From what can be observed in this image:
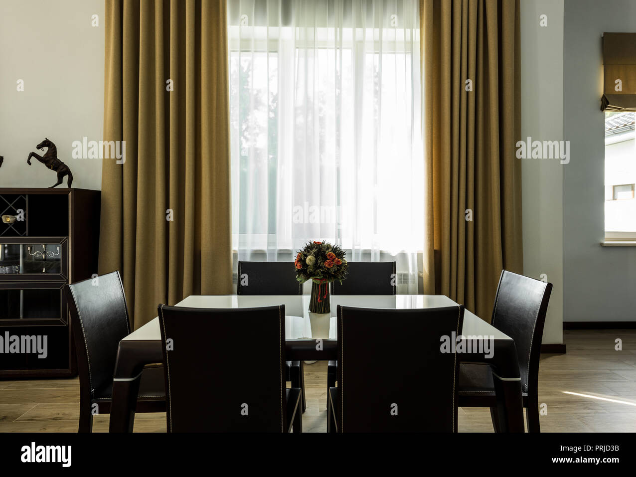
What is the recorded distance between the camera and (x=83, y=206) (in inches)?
115

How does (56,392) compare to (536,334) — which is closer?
(536,334)

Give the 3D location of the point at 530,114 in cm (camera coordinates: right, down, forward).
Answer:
(173, -101, 332)

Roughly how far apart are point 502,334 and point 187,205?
2.41 metres

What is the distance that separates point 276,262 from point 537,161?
239 cm

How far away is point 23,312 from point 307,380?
207 centimetres

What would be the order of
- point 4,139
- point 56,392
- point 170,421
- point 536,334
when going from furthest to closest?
1. point 4,139
2. point 56,392
3. point 536,334
4. point 170,421

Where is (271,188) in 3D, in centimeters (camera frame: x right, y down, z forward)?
(-37, -40, 328)

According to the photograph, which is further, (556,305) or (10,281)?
(556,305)

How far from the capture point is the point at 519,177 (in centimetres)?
327

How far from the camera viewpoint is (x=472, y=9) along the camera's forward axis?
3.13 metres

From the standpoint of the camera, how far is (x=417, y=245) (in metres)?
3.30

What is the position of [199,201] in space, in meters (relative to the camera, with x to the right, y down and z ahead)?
(-0.93, -0.29, 3.23)

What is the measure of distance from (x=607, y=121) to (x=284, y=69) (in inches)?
128

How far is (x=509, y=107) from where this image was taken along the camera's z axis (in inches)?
126

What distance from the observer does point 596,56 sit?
3.89 m

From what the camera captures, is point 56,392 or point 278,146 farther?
point 278,146

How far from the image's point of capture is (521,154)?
3.30 m

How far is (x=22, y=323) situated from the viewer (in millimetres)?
2838

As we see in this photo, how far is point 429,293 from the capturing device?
10.4 ft

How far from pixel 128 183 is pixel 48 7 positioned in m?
1.54

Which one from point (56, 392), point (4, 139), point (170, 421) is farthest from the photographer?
point (4, 139)

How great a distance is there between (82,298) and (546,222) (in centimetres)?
332
